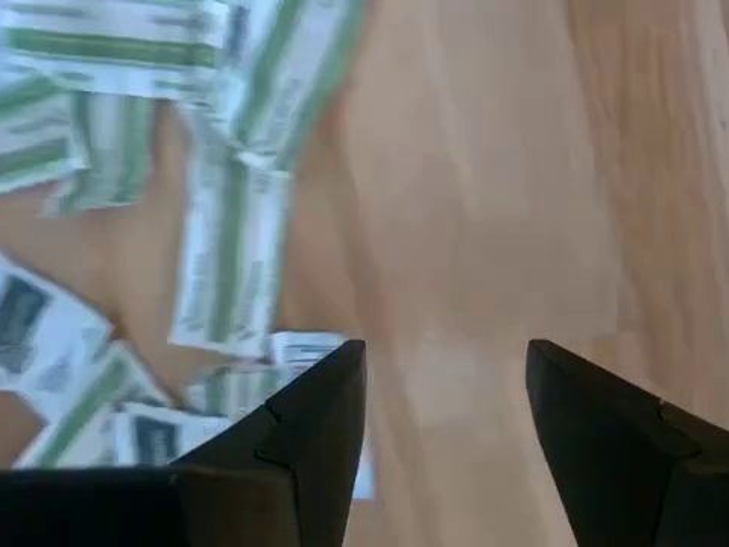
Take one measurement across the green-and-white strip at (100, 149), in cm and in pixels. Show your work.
Real size ≈ 4.0 cm
Edge pixels: (96, 207), (105, 94)
Size in the image = √((105 - 96)² + (207 - 94)²) = 113 px
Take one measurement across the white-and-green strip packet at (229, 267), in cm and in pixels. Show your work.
Real size ≈ 6.9 cm
Edge pixels: (225, 353), (236, 158)
Size in the image = √((236 - 225)² + (353 - 158)²) = 195 px
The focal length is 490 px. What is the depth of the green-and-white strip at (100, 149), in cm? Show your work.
Depth = focal length · real size / size in the image = 490 · 4.0 / 113 = 17.3 cm
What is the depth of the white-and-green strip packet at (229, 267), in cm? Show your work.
Depth = focal length · real size / size in the image = 490 · 6.9 / 195 = 17.3 cm
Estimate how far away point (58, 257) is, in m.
0.18
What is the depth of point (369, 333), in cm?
17.3
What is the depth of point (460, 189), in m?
0.16
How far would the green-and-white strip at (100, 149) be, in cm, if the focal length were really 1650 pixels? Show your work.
Depth = focal length · real size / size in the image = 1650 · 4.0 / 113 = 58.4 cm
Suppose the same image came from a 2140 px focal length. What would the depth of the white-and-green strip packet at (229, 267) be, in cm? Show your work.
Depth = focal length · real size / size in the image = 2140 · 6.9 / 195 = 75.7 cm
